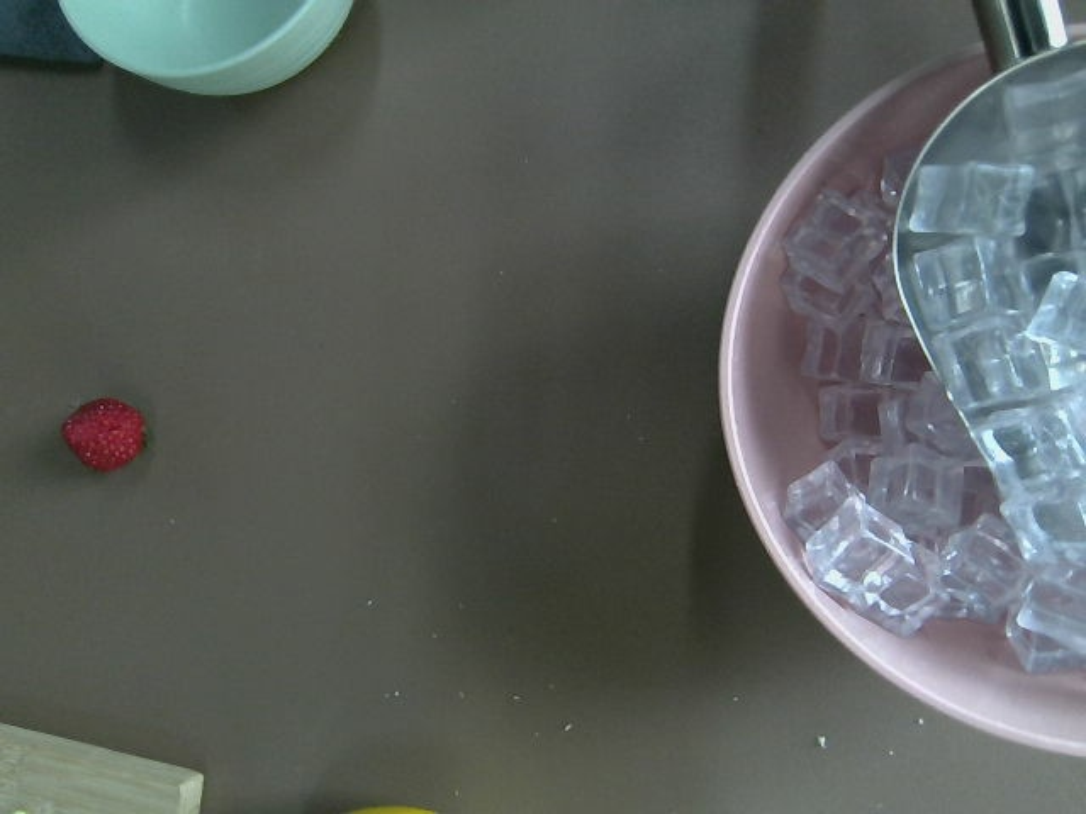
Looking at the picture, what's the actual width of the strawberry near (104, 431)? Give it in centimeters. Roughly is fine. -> Roughly 3 cm.
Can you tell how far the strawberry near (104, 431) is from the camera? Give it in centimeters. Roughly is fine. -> It's about 34 cm away.
